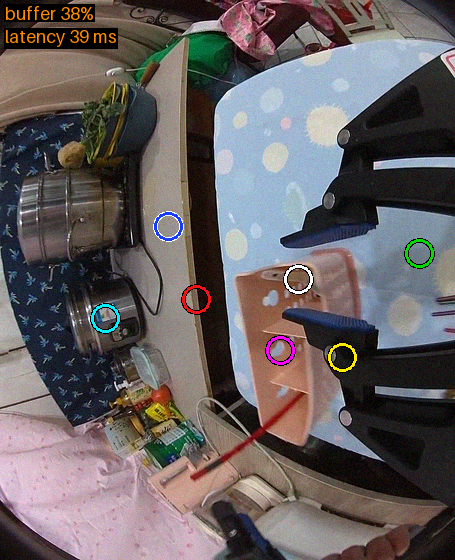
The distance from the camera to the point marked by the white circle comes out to 210 millimetres.
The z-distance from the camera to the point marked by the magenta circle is 227 millimetres.
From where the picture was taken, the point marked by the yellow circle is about 68 millimetres away.
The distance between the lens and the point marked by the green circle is 175 millimetres.
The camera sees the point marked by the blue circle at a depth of 465 millimetres.
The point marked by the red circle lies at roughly 459 millimetres from the camera.
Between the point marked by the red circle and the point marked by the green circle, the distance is 411 millimetres.
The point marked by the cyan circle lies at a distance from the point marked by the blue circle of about 370 millimetres.
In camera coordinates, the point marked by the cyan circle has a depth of 583 millimetres.
